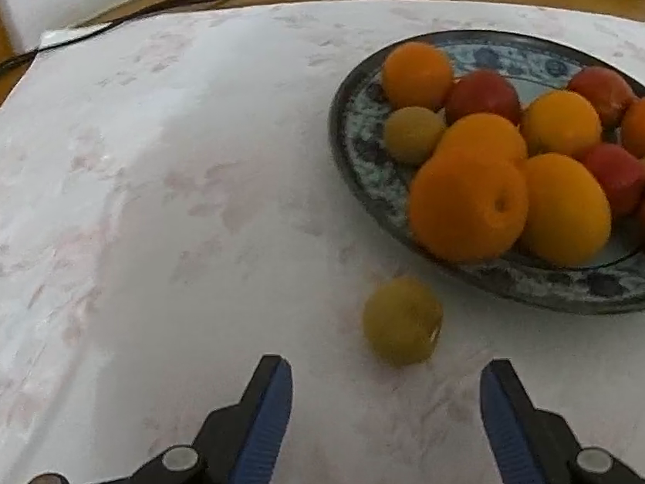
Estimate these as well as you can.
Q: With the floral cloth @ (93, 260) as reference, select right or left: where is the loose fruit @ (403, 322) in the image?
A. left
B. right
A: B
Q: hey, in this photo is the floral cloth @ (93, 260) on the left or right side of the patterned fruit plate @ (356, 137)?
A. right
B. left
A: B
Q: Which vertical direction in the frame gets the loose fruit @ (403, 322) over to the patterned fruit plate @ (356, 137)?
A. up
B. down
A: A
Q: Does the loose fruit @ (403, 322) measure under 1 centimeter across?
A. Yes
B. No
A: B
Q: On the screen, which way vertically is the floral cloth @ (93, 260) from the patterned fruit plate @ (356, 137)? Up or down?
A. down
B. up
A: A
